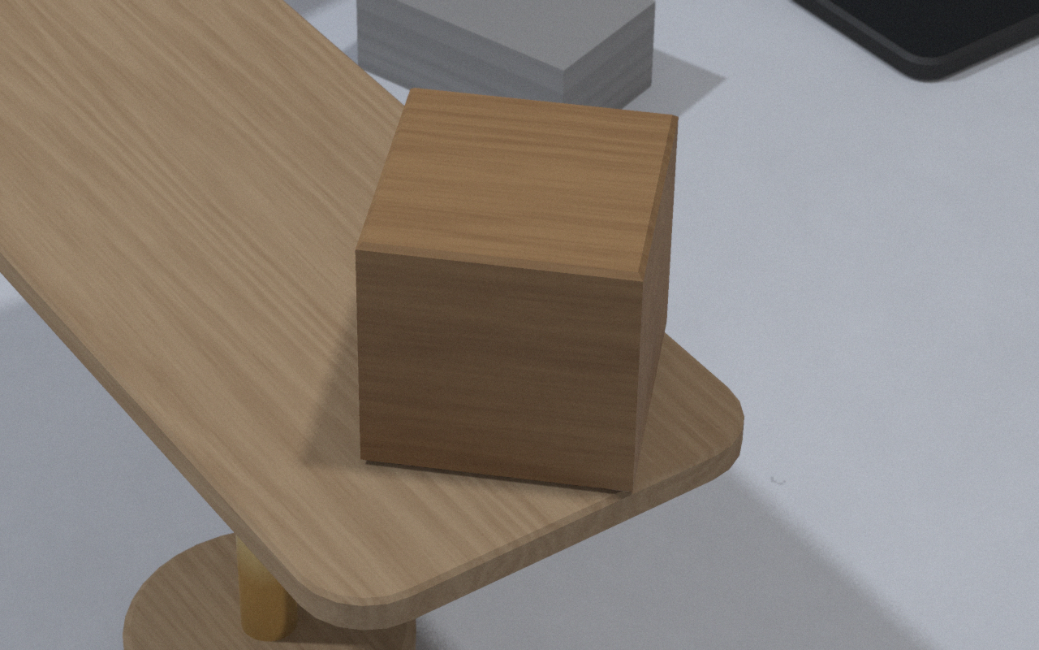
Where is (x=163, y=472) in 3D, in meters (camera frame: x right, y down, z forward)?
(-0.089, 0.037, 0.751)

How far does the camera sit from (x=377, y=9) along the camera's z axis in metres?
0.88

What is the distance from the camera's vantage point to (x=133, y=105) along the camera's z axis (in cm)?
65.4

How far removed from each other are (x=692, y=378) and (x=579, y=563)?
0.501ft

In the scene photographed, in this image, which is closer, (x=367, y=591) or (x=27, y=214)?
(x=367, y=591)

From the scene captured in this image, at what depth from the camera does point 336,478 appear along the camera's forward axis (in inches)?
22.01

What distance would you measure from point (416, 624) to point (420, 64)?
22.8cm

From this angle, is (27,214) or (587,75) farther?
(587,75)

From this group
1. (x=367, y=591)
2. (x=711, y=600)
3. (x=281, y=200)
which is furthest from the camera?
(x=711, y=600)

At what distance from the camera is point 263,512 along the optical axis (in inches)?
21.70

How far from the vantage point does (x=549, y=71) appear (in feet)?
2.77

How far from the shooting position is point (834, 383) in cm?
78.2

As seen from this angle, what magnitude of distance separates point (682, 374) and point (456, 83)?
30.3cm

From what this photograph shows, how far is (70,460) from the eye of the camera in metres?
0.75

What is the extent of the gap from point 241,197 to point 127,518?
13.8 cm

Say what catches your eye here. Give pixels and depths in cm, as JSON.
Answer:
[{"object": "block", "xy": [512, 47], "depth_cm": 85.1}]

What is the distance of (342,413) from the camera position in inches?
22.58

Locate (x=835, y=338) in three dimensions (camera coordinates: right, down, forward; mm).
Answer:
(84, 4, 797)
